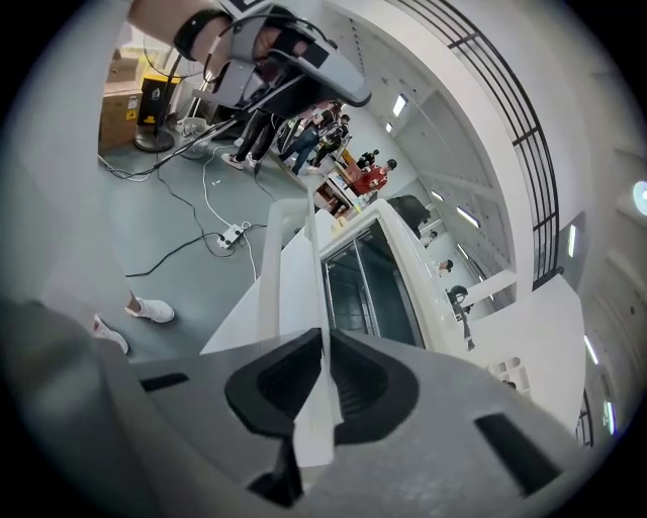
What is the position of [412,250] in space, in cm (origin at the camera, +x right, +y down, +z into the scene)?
(12.0, -0.4, 19.0)

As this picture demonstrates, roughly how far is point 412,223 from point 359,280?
885 mm

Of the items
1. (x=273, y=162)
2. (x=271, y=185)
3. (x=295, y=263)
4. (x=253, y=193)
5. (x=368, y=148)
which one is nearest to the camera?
(x=295, y=263)

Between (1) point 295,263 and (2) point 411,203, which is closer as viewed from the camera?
(1) point 295,263

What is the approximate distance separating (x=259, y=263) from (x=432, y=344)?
1.16 meters

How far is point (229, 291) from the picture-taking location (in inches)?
34.27

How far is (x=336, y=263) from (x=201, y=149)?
5.664ft

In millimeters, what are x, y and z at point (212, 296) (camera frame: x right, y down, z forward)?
(-672, 263, 782)

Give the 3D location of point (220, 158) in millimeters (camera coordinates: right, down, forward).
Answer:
(-1150, -1056, 1342)

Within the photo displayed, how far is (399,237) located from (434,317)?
0.377 ft

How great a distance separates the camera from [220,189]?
117.7cm

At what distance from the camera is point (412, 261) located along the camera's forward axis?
0.18 meters

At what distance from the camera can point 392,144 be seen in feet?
16.92

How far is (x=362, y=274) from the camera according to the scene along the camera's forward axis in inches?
9.39

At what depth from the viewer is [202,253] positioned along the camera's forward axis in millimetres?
848

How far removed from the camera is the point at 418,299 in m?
0.16

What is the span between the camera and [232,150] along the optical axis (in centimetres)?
153.2

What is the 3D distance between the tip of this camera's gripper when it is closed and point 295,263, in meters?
0.30

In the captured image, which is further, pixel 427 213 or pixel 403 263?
pixel 427 213

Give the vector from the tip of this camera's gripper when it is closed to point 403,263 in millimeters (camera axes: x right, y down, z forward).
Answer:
(112, -39, 81)

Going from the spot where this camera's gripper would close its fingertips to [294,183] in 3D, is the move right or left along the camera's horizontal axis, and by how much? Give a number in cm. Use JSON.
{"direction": "left", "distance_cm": 46.0}

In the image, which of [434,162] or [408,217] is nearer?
[408,217]

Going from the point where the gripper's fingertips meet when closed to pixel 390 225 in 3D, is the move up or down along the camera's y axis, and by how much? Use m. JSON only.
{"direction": "up", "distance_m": 0.096}

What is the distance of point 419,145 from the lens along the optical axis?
3.69 metres

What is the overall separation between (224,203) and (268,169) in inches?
43.03

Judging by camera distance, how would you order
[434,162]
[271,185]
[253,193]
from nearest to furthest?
[253,193] < [271,185] < [434,162]

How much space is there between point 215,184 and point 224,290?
99.4 cm
